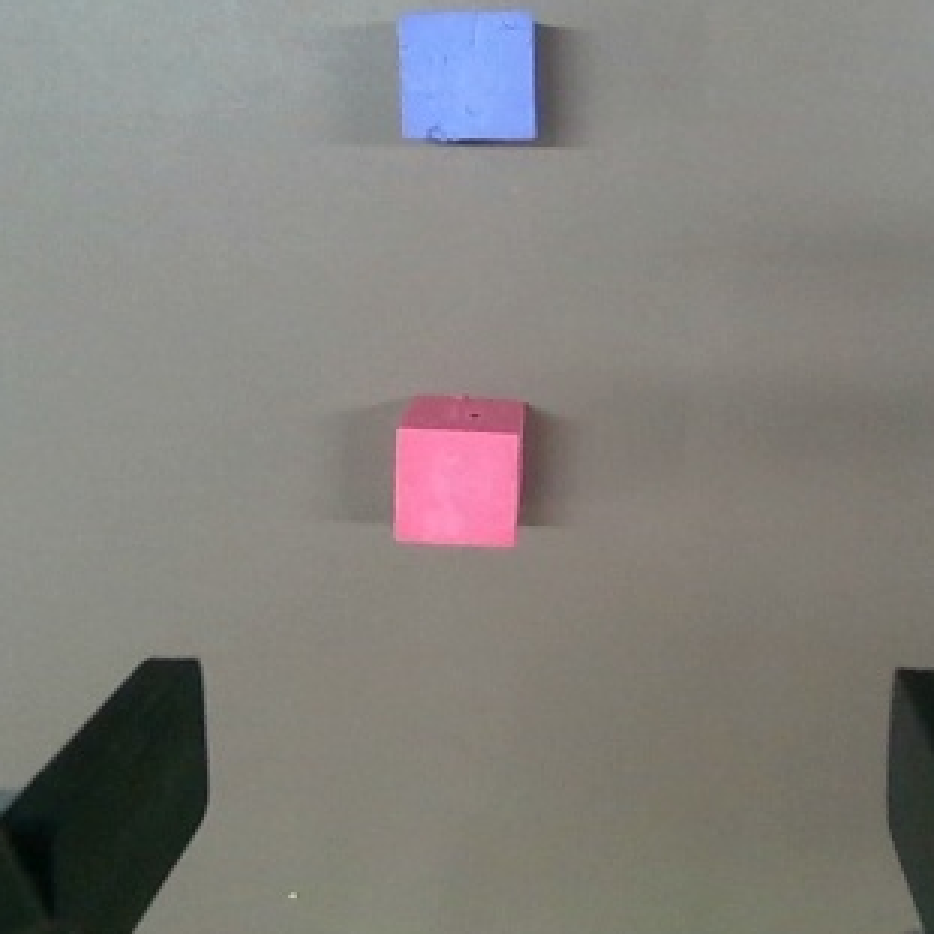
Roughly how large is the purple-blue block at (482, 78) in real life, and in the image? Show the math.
True span ≈ 6.1 cm
Opposite edges: (400, 78), (533, 78)
Span in pixels = 533 - 400 = 133 px
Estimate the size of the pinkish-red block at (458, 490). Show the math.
True span ≈ 7.7 cm
Opposite edges: (457, 545), (462, 398)
Span in pixels = √((462 - 457)² + (545 - 398)²) = 147 px
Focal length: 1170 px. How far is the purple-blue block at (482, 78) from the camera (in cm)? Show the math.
Depth = focal length · true span / span in pixels = 1170 · 6.1 / 133 = 53.7 cm
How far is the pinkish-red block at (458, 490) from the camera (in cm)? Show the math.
Depth = focal length · true span / span in pixels = 1170 · 7.7 / 147 = 61.3 cm
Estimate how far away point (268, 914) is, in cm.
67.2
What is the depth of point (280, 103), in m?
0.60
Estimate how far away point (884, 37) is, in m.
0.60
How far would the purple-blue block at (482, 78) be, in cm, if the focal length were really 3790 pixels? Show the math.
Depth = focal length · true span / span in pixels = 3790 · 6.1 / 133 = 173.8 cm
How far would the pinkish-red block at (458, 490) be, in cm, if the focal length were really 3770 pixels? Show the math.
Depth = focal length · true span / span in pixels = 3770 · 7.7 / 147 = 197.5 cm
